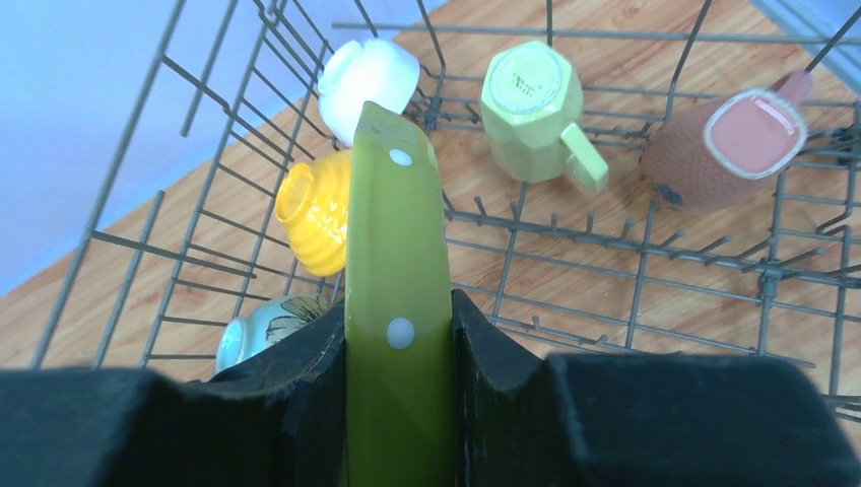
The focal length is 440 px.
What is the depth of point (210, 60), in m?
0.32
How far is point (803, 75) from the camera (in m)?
0.28
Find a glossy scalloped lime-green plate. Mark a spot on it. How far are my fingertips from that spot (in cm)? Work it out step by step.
Where the fingertips would meet: at (408, 293), depth ≈ 14.9 cm
Glossy scalloped lime-green plate: at (399, 233), depth ≈ 10.9 cm
Forward = object depth - fingertip depth = 10.9 - 14.9 = -4.0 cm
Right of the fingertips ≈ -0.1 cm
Down from the fingertips ≈ -2.0 cm
Total distance = sqrt(forward^2 + right^2 + down^2) = sqrt((-4.0)^2 + (-0.1)^2 + (-2.0)^2) = 4.5 cm
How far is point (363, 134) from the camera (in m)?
0.13
